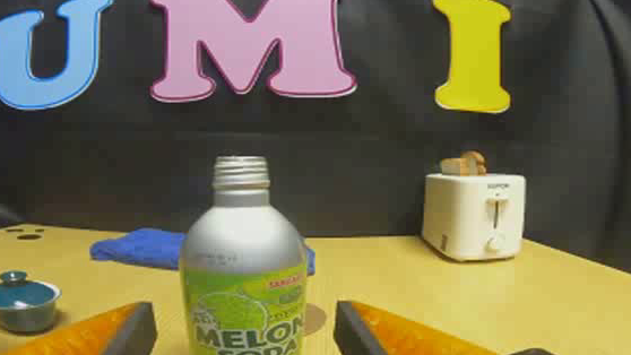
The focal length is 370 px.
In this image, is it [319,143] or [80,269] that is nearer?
[80,269]

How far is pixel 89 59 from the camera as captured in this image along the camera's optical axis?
22.46 inches

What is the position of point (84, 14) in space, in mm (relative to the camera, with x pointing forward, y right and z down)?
(554, -456, -391)

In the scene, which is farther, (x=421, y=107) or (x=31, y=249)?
(x=421, y=107)

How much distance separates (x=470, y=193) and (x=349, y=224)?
248 millimetres

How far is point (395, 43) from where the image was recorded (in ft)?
2.106

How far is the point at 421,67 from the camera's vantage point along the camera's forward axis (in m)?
0.651

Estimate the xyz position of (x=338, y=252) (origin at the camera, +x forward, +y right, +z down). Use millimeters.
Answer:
(573, 40, 138)

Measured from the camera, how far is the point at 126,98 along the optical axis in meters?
0.597

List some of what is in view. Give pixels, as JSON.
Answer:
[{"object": "screw cap", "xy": [11, 278]}]

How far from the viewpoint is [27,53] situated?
0.535 metres

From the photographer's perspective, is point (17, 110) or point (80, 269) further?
point (17, 110)

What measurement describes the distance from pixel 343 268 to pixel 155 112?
45.4cm

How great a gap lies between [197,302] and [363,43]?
611 millimetres

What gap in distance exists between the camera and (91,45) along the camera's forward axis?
567 mm

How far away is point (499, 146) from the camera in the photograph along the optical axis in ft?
2.228

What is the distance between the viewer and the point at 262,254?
0.541 feet

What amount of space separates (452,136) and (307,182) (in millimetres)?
306
